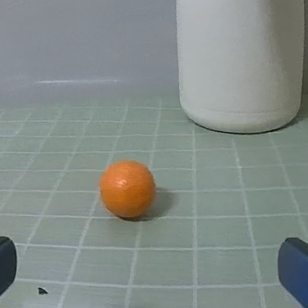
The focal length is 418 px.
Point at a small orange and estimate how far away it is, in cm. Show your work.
Position in the image: (127, 190)
Endpoints: (127, 160), (127, 219)
Apparent size = 219 - 160 = 59 px
True size ≈ 4.0 cm
Distance = focal length · true size / apparent size = 418 · 4.0 / 59 = 28.3 cm
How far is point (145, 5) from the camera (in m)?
0.482
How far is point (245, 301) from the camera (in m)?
0.212
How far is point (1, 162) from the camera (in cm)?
37.8
